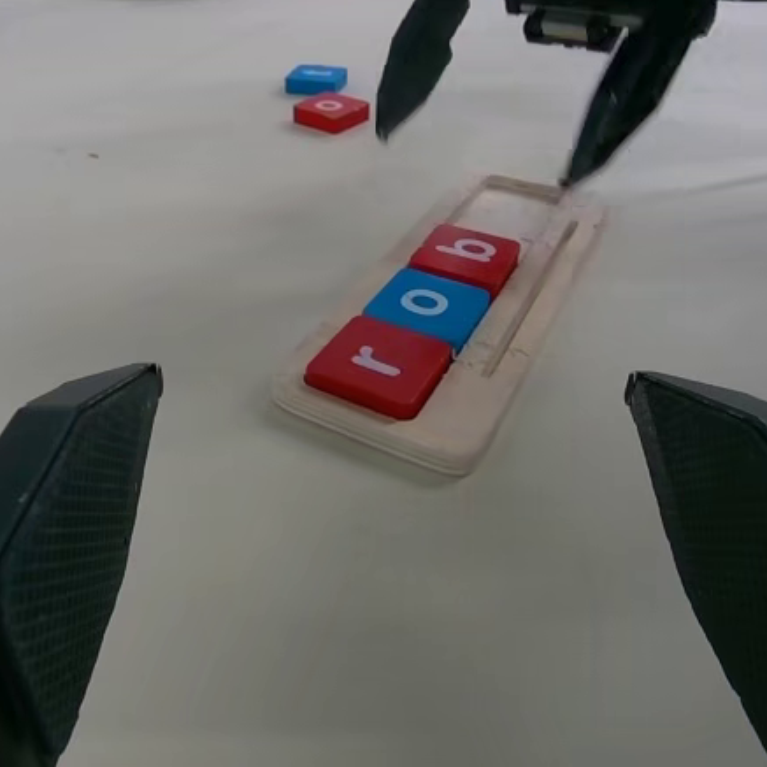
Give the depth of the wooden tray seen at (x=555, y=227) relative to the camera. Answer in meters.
0.277 m
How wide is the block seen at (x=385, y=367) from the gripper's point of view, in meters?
0.034 m
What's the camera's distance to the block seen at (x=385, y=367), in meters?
0.193 m
